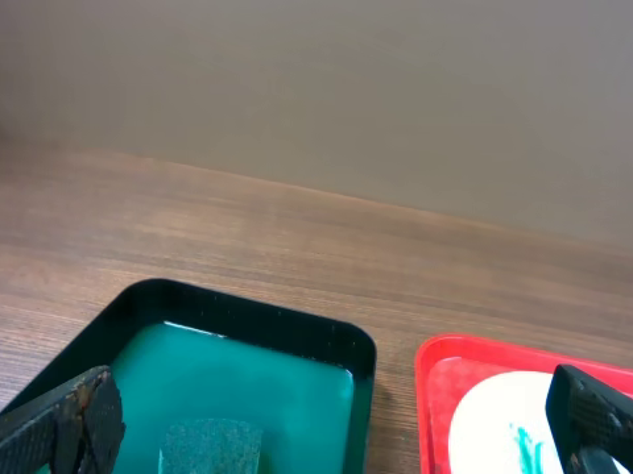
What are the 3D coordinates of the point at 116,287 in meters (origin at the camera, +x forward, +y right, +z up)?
(0.377, -0.172, -0.044)

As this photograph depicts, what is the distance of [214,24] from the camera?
536mm

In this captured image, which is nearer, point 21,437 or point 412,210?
point 21,437

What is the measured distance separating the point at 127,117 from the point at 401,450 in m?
0.556

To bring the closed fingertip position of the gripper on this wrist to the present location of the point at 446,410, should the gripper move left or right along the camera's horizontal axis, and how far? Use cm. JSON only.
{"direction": "right", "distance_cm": 9.1}

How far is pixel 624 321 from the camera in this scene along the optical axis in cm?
44.1

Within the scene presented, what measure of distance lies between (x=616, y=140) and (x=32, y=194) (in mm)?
719

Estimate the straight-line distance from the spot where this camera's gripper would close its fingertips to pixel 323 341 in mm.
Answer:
227

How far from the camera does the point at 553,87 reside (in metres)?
0.517

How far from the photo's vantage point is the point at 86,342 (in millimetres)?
275

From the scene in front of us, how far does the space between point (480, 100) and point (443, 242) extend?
188 millimetres

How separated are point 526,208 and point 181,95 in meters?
0.506

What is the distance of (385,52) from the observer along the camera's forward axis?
20.64 inches

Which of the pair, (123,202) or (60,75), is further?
(60,75)

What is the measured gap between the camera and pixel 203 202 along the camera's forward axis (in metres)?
0.538

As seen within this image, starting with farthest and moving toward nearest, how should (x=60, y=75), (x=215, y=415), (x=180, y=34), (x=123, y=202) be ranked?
(x=60, y=75)
(x=180, y=34)
(x=123, y=202)
(x=215, y=415)

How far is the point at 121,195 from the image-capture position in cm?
52.5

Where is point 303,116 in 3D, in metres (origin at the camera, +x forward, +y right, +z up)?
(0.577, -0.016, 0.162)

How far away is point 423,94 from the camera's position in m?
0.542

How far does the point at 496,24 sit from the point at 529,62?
63 millimetres

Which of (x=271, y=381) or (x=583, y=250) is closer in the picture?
(x=271, y=381)

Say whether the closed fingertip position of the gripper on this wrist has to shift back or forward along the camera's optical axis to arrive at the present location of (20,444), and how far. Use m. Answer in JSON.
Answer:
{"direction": "back", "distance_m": 0.025}

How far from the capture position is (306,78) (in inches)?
21.77

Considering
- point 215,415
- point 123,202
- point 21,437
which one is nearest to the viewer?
point 21,437

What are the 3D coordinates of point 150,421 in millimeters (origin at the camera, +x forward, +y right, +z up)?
(269, -102, -115)

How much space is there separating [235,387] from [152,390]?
0.054m

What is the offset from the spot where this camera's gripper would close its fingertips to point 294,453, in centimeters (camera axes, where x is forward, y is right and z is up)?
(16.7, -1.7, -9.9)
